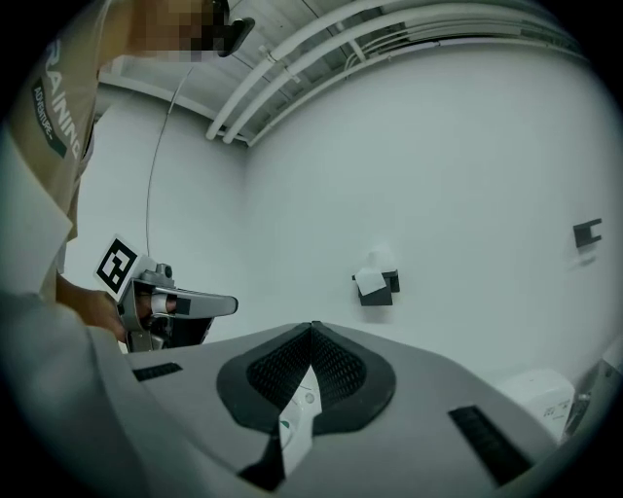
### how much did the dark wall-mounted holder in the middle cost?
I can't tell its price from a photo.

### Let me know the depth of the spot at [375, 272].
approximately 53.8 cm

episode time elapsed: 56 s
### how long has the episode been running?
It has been running for 56 s.

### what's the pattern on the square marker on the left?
black and white blocky fiducial pattern

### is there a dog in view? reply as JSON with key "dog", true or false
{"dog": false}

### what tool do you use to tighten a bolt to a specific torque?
a torque wrench

